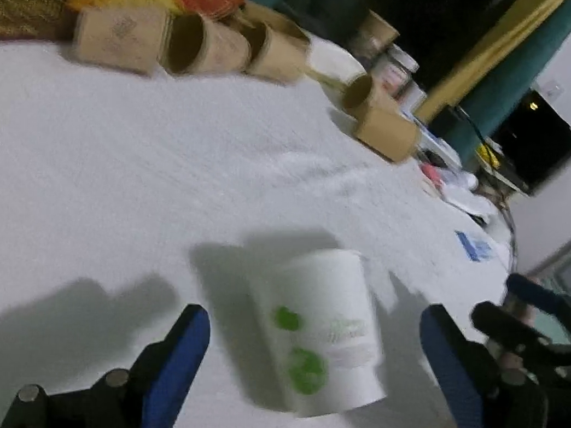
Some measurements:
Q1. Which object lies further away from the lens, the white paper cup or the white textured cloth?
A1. That would be the white textured cloth.

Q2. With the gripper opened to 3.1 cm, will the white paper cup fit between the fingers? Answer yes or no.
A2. No

